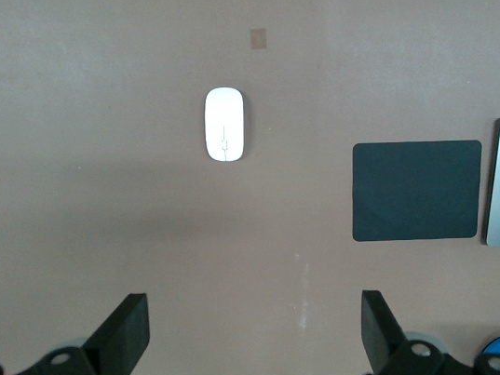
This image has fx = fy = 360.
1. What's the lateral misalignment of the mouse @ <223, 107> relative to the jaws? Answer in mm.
It comes to 75 mm to the left.
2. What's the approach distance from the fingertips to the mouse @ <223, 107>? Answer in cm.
I'd say 39.7 cm.
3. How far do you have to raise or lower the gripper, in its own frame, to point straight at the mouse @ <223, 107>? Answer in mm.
It's 111 mm up in the gripper's frame.
